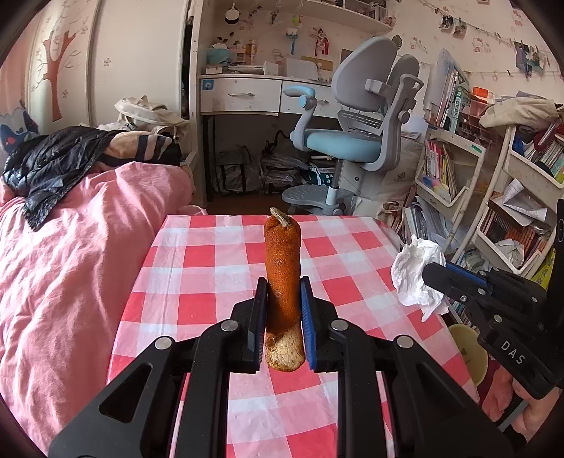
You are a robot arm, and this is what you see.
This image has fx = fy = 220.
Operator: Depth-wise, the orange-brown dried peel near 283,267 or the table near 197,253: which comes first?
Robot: The orange-brown dried peel
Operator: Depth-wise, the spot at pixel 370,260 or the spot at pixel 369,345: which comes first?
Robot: The spot at pixel 369,345
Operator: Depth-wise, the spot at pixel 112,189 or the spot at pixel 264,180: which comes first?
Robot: The spot at pixel 112,189
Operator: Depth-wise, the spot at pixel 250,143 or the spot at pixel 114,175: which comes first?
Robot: The spot at pixel 114,175
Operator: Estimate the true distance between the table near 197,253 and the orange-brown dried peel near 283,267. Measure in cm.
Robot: Approximately 28.8 cm
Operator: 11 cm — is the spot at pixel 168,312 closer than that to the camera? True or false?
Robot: False
